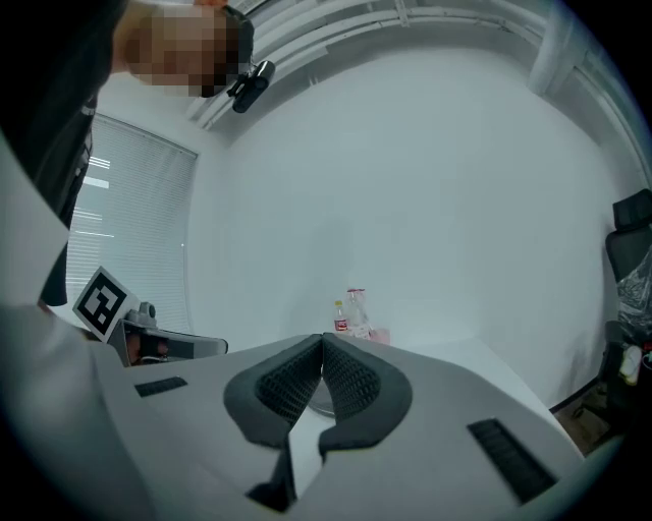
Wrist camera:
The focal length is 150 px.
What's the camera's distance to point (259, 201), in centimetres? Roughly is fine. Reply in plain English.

I'd say 95 cm.

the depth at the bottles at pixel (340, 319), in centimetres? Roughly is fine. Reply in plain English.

It's about 63 cm away.

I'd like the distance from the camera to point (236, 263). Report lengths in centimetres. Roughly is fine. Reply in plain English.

Roughly 99 cm from the viewpoint.

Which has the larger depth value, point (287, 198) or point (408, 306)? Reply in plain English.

That would be point (287, 198).

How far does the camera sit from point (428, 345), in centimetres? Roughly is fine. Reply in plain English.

It's roughly 50 cm from the lens.

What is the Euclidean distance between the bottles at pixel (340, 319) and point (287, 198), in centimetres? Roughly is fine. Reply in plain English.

Best guess: 70 cm.

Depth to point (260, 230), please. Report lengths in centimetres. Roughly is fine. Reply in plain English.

It's about 92 cm away.

